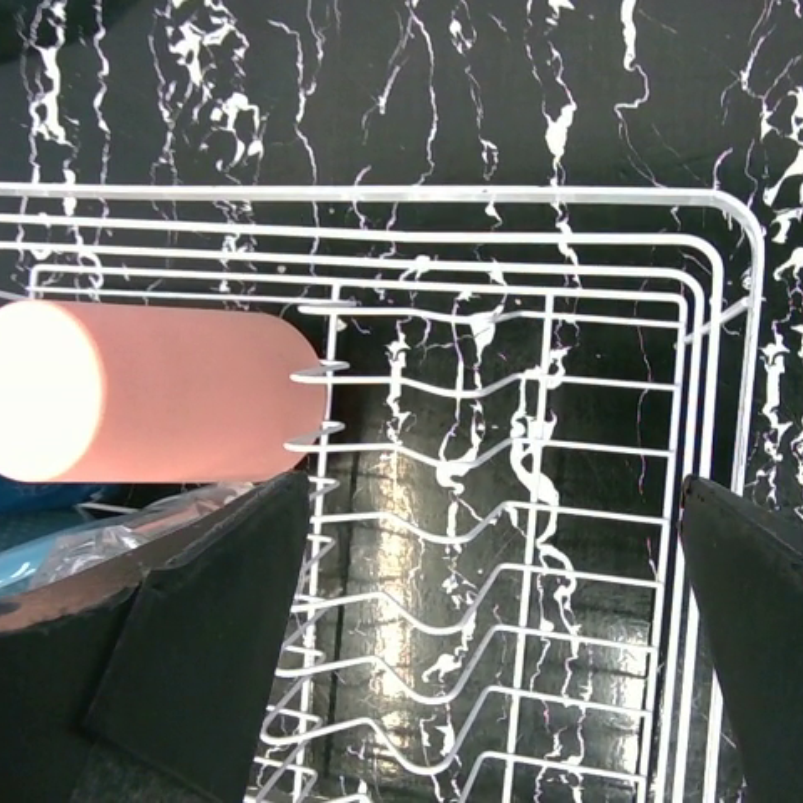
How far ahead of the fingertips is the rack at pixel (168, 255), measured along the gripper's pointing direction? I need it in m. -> Estimated 0.232 m.
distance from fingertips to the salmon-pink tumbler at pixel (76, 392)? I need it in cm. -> The salmon-pink tumbler at pixel (76, 392) is 14.7 cm away.
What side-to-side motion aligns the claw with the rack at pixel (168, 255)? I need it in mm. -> I'd say 189 mm left.
